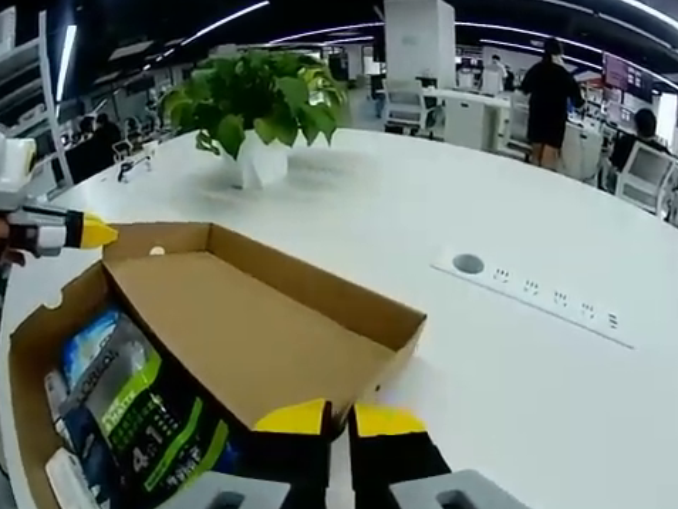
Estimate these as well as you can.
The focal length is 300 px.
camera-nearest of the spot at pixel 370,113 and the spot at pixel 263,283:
spot at pixel 263,283
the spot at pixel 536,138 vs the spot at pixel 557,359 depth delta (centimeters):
175.4
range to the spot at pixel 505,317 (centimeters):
27.5
